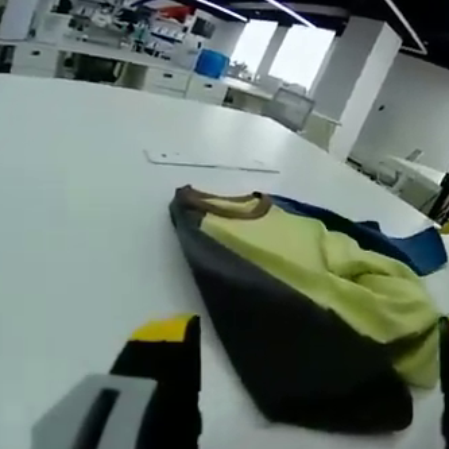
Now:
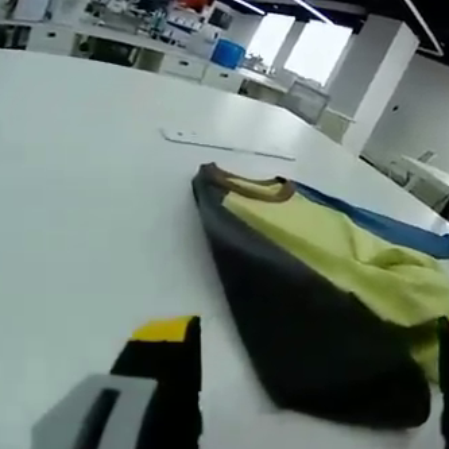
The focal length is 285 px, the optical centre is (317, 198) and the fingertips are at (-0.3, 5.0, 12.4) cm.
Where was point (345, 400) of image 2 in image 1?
[330, 412]
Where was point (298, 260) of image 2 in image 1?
[276, 279]
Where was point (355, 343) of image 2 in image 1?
[335, 357]
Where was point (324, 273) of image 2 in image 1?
[303, 290]
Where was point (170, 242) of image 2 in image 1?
[153, 260]
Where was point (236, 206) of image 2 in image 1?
[213, 228]
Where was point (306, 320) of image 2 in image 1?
[287, 336]
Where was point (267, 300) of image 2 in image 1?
[248, 318]
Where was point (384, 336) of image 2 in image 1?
[364, 348]
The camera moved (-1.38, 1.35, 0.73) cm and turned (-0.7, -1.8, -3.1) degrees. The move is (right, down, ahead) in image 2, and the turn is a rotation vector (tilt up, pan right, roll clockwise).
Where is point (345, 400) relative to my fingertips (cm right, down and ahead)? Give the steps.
Match in image 1: (330, 412)
Lens distortion: too large to triangulate
Depth by eye ≈ 14.8 cm
Right of the camera ≈ 1.8 cm
Down from the camera ≈ 13.0 cm
From the fingertips = (right, down, depth) − fingertips = (1.8, 13.0, 14.8) − (-0.3, 5.0, 12.4) = (2.1, 8.0, 2.4) cm
Would closing now pinch that exact spot? no
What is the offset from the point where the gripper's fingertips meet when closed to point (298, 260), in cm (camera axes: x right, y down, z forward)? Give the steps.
Match in image 1: (276, 279)
Lens distortion: too large to triangulate
Depth by eye ≈ 23.8 cm
Right of the camera = (x − centre x) × depth / focal length = (298 − 317) × 23.8 / 285 = -1.6 cm
Down from the camera = (y − centre y) × depth / focal length = (260 − 198) × 23.8 / 285 = 5.2 cm
From the fingertips = (right, down, depth) − fingertips = (-1.6, 5.2, 23.8) − (-0.3, 5.0, 12.4) = (-1.3, 0.2, 11.4) cm
Would closing now pinch that exact spot? no
